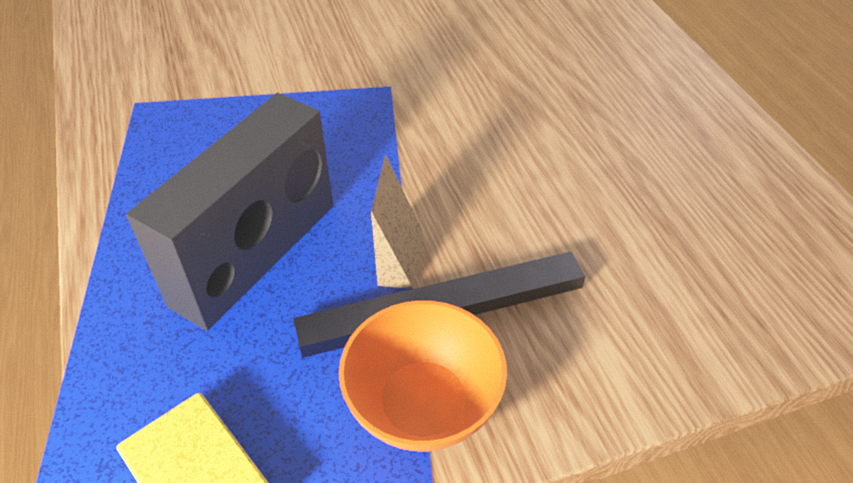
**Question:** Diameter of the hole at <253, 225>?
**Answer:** Roughly 0.04 m.

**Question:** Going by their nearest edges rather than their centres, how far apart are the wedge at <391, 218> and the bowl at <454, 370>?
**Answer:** Roughly 0.05 m.

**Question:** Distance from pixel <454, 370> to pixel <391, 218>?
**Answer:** Roughly 0.12 m.

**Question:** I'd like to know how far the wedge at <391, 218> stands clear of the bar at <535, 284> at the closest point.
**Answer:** Roughly 0.01 m.

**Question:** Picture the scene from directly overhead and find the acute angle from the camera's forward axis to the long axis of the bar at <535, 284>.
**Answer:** Roughly 74 degrees.

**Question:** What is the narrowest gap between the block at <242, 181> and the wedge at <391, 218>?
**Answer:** Roughly 0.06 m.

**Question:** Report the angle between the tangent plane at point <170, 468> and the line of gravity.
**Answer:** Roughly 90 degrees.

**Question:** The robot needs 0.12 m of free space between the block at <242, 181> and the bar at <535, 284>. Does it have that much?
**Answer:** No.

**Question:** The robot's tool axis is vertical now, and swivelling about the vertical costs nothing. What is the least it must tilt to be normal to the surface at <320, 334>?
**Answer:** Roughly 0 degrees.

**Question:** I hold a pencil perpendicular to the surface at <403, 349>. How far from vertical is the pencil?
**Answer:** Roughly 48 degrees.

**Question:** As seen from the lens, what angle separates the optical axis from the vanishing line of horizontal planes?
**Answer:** Roughly 49 degrees.

